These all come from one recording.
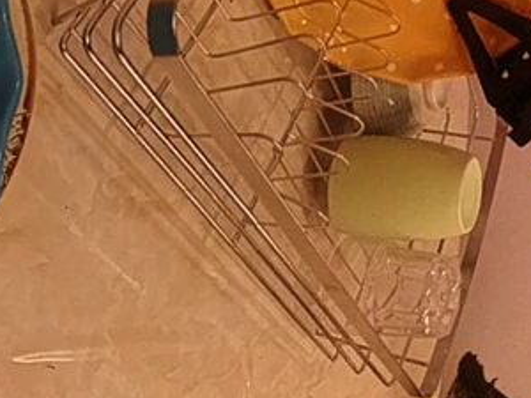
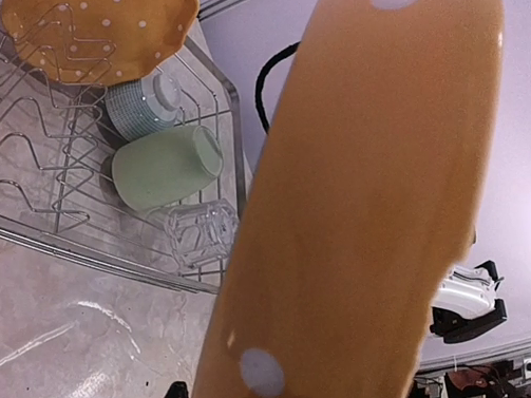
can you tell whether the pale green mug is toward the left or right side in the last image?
Left.
